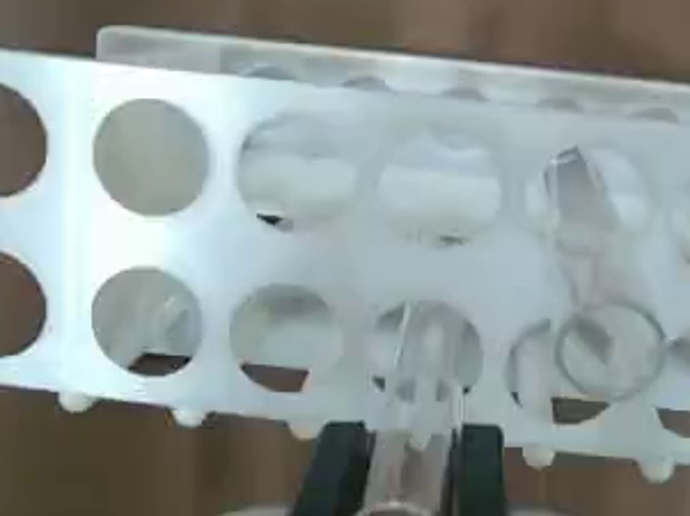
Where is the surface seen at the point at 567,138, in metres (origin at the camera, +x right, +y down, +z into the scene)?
(0.041, -0.022, 0.159)

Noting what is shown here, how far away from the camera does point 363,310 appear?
175mm

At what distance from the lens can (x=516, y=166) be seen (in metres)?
0.162

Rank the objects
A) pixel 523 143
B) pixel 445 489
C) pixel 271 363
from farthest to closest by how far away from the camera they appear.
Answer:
pixel 271 363
pixel 523 143
pixel 445 489

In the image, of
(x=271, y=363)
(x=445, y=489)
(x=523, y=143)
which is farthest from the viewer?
(x=271, y=363)

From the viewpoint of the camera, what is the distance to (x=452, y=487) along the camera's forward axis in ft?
0.470

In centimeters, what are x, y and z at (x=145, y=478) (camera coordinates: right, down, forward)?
(-6.4, 7.2, 31.1)

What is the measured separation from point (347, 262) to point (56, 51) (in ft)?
0.477

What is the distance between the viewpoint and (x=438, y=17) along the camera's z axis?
0.250 m

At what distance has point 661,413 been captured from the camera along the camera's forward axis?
0.584 feet

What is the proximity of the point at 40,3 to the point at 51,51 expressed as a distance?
14mm

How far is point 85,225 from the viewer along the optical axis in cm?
17.9

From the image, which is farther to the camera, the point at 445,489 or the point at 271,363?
the point at 271,363

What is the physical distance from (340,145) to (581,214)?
1.87 inches

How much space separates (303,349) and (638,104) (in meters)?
0.114

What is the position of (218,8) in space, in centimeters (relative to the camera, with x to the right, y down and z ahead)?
(-3.6, -7.3, 26.0)

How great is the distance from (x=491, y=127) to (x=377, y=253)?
3.3 cm

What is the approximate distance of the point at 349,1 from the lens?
0.253 metres

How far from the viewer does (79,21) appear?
0.269 m

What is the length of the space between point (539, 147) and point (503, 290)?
2.8cm

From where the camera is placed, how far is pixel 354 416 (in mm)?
182

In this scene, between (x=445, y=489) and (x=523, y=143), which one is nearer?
(x=445, y=489)
